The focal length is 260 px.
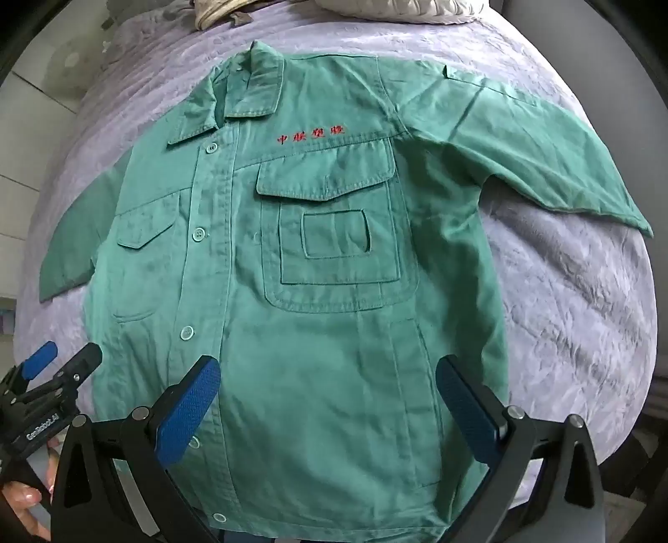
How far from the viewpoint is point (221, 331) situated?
0.22 metres

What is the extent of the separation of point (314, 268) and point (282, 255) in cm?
3.3

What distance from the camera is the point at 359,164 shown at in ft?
0.73

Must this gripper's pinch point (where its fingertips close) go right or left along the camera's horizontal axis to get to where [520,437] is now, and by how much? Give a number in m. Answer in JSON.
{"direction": "right", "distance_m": 0.056}

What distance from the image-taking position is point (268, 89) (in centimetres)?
25.8

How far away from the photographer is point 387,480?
0.16 m

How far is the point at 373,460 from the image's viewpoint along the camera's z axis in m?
0.17

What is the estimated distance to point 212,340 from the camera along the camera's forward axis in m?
0.21

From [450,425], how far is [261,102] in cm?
39.9

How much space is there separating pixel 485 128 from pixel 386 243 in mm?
176

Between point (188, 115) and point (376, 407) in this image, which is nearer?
point (376, 407)

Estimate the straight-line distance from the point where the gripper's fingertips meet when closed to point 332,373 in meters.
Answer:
0.07

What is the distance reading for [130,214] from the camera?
0.29 meters

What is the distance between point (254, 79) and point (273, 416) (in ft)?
1.33

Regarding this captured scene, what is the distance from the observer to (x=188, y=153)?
0.920ft

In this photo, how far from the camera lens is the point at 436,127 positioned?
210 millimetres

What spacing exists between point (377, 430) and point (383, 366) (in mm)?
52

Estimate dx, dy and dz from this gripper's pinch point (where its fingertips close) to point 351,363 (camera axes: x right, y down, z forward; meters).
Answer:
(0.017, 0.026, 0.065)

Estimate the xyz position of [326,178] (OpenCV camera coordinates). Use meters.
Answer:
(-0.002, -0.099, 0.230)

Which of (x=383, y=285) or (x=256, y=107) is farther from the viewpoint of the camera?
(x=256, y=107)

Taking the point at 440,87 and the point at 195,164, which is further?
the point at 195,164

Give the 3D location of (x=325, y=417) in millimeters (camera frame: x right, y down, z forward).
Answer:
(-2, 104, 181)

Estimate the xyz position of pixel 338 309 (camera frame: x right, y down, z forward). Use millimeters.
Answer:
(8, 21, 208)

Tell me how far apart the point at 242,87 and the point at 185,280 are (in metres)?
0.28

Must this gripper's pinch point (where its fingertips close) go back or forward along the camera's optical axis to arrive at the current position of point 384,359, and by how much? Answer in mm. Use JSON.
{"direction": "forward", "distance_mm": 62}
